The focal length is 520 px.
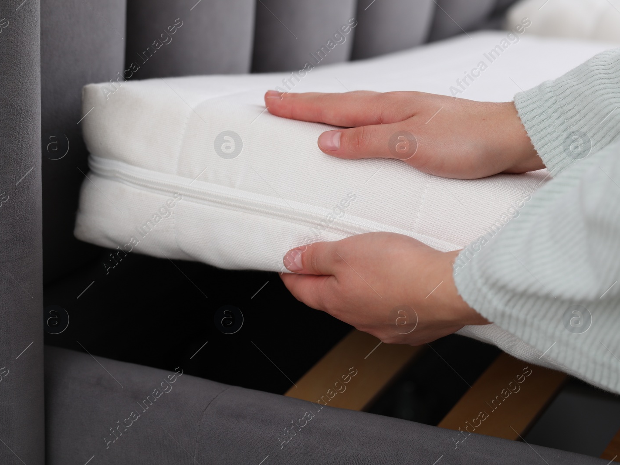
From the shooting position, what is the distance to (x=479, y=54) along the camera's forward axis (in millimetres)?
1052

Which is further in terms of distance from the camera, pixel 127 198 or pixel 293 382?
pixel 293 382

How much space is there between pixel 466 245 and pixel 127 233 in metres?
0.31

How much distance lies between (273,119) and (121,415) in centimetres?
29

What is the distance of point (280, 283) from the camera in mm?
768

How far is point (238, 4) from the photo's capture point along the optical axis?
2.45ft

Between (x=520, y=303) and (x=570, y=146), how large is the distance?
0.50 feet

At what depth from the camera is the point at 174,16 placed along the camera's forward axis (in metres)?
0.66

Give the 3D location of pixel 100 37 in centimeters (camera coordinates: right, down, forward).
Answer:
(-22, -21, 57)

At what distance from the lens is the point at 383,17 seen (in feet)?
3.98

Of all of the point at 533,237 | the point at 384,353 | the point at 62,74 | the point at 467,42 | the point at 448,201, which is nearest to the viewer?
the point at 533,237

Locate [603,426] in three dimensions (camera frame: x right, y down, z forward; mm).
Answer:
(419, 278, 743)

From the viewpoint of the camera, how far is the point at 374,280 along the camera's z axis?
0.40 meters

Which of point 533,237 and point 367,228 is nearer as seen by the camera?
point 533,237

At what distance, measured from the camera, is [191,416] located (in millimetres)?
441

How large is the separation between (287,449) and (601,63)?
0.41 m

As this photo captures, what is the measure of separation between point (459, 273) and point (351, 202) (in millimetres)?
106

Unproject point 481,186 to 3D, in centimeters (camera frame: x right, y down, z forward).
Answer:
(14, -4, 43)

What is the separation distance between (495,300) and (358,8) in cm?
98

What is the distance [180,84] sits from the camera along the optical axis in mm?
514

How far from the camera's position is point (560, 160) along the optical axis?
16.6 inches

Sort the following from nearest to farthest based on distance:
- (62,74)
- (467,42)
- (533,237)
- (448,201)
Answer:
1. (533,237)
2. (448,201)
3. (62,74)
4. (467,42)

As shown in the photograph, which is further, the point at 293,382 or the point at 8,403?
the point at 293,382
